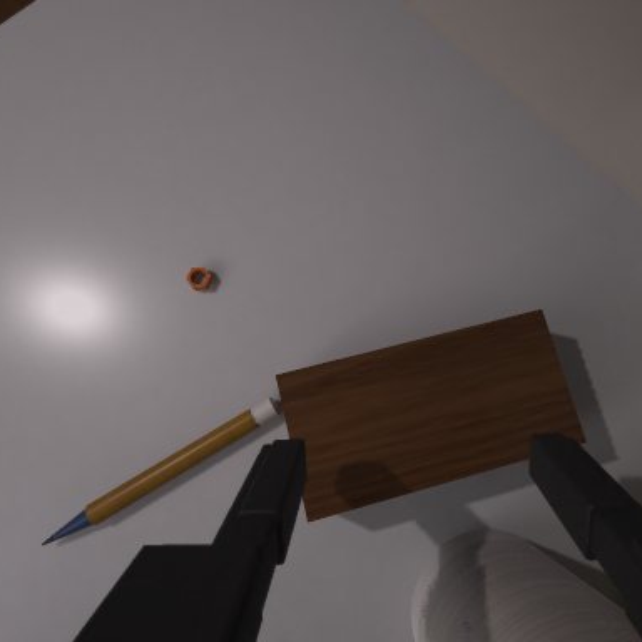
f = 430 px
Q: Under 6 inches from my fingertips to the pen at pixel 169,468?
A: yes
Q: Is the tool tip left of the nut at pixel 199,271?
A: no
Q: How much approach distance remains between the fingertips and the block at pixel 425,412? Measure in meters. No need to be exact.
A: 0.03 meters
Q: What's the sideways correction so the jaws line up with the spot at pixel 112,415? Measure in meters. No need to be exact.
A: 0.13 meters to the left
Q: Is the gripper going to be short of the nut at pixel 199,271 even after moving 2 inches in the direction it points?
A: yes
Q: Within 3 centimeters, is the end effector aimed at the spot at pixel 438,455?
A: yes
